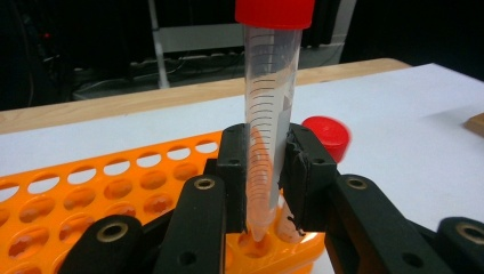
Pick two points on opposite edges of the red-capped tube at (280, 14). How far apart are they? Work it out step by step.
Physical size ≈ 1.9 cm
Endpoints: (235, 14), (312, 14)
Apparent size = 312 - 235 = 77 px
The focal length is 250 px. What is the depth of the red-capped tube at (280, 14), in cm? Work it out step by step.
Depth = focal length × physical size / apparent size = 250 × 1.9 / 77 = 6.2 cm
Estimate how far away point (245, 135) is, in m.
0.082
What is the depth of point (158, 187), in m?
0.167
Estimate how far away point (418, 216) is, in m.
0.213
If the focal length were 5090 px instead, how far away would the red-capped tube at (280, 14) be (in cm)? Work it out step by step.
Depth = focal length × physical size / apparent size = 5090 × 1.9 / 77 = 125.6 cm
